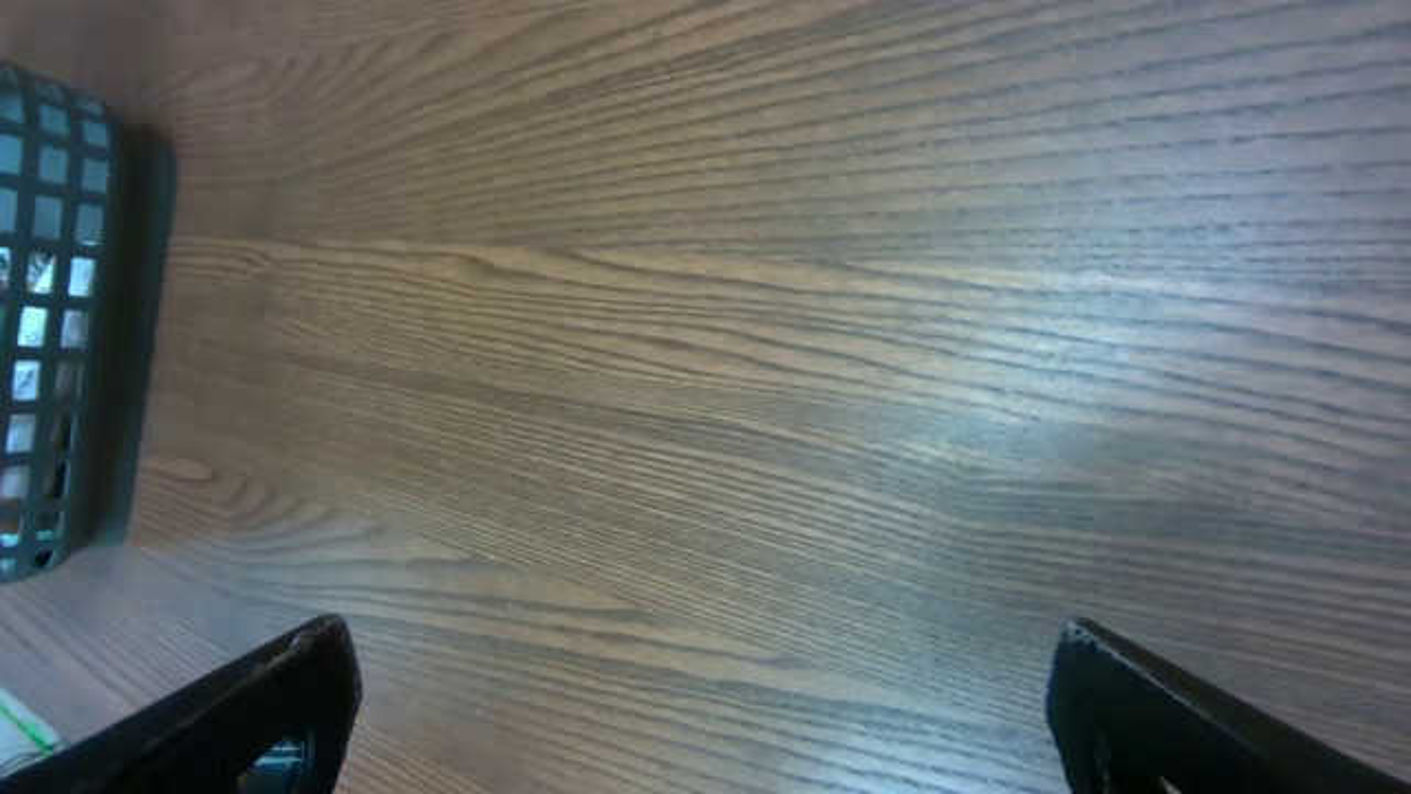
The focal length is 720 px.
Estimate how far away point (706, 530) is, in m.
0.315
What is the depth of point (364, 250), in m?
0.427
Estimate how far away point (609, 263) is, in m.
0.341
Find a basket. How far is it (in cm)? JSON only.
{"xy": [84, 166], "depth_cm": 47.1}
